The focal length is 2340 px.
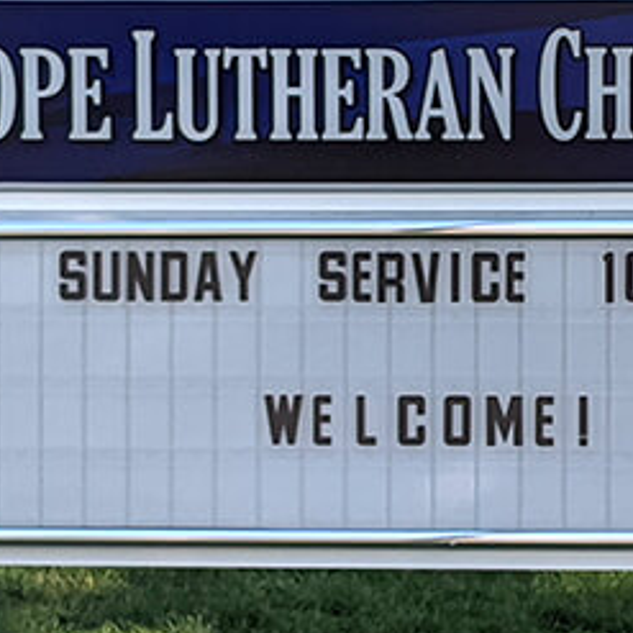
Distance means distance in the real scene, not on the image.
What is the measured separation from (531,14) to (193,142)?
0.87 m

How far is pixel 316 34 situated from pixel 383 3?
0.18 m

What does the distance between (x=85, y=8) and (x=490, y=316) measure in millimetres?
1226

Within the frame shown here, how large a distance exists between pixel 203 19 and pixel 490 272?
3.02ft

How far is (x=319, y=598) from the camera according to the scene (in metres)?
8.46

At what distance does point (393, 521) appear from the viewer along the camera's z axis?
5.63m

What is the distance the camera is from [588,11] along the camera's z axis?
5.56 metres

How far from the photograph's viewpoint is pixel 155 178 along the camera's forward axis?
224 inches

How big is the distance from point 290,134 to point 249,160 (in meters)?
0.12

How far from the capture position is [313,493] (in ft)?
18.6

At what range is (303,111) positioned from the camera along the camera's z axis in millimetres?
5640

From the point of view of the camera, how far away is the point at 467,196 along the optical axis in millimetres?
5591

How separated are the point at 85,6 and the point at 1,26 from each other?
0.69 ft

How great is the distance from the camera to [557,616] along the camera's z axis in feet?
26.9

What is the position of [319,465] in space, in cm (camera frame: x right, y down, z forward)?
(1, 36, 568)

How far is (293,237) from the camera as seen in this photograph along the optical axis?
567cm

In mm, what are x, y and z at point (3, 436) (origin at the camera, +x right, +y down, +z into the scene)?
(-762, 295, 5780)

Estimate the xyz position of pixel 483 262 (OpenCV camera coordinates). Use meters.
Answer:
(0.40, -0.13, 5.64)
